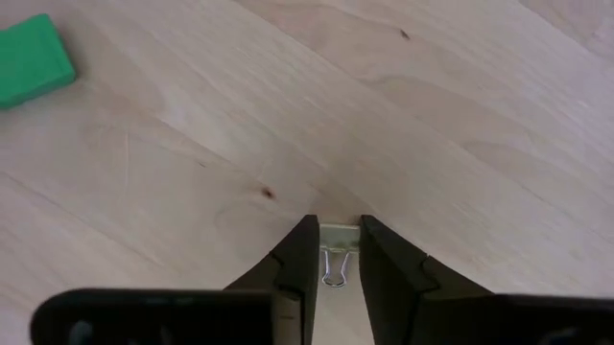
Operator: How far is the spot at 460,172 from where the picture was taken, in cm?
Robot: Maybe 9.7 cm.
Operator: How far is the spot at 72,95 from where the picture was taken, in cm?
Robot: Maybe 9.4 cm.
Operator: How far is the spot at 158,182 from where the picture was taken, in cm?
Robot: Maybe 9.8 cm.
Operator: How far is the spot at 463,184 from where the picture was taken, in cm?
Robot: Maybe 9.7 cm.
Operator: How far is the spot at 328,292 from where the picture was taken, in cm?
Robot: Maybe 10.1 cm.
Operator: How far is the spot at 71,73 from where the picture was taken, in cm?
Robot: Maybe 9.2 cm.
